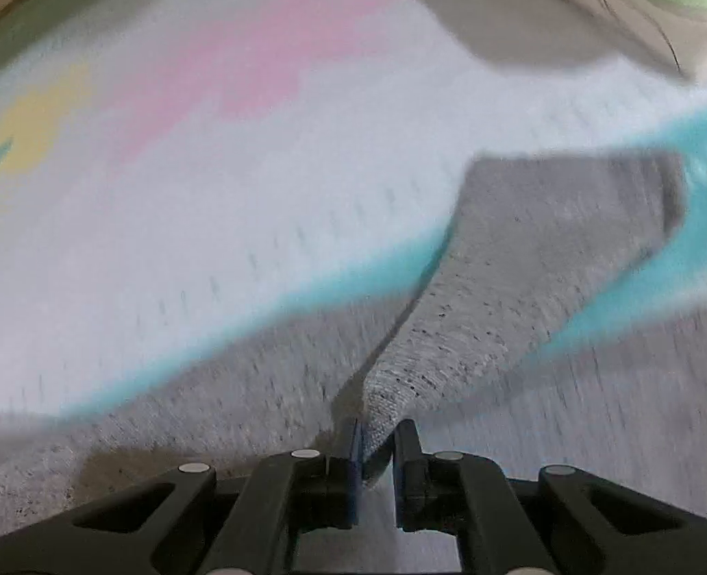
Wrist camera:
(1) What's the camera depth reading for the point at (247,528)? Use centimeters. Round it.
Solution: around 7 cm
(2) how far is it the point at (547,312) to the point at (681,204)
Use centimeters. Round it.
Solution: around 11 cm
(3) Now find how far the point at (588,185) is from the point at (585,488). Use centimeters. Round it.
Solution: around 20 cm
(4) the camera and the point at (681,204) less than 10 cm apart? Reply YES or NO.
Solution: NO
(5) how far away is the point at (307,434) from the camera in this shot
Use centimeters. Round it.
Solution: around 23 cm
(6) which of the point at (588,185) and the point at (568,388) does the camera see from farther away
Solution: the point at (588,185)
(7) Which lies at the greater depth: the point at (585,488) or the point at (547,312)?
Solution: the point at (547,312)
